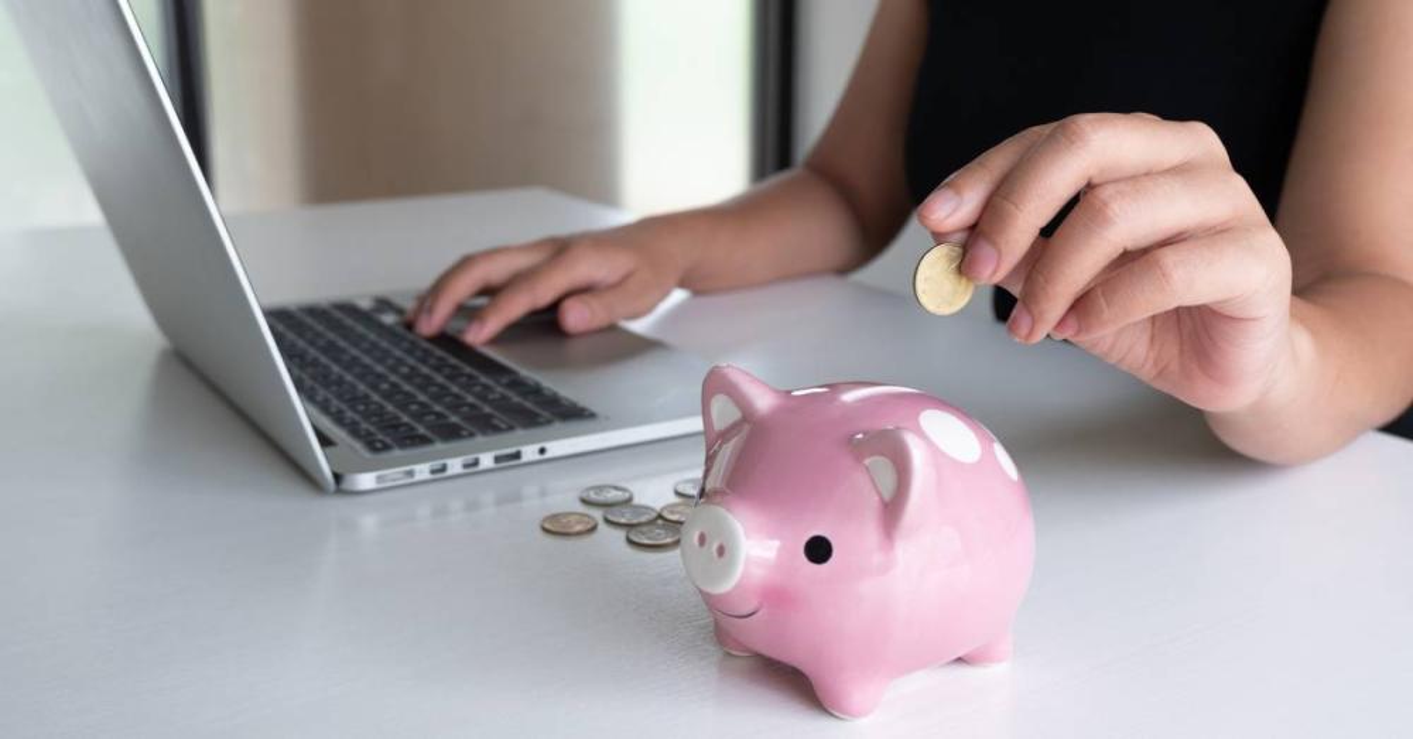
Query: the pink piggy bank near 856,533, width
A rough figure will do.
Result: Roughly 4 in
Query: Straight-line distance, the laptop keyboard near 404,380 to the pink piggy bank near 856,533? A rough figure will do.
Result: Roughly 16 in
Query: Which is farther out, the pink piggy bank near 856,533 or the laptop keyboard near 404,380?
Result: The laptop keyboard
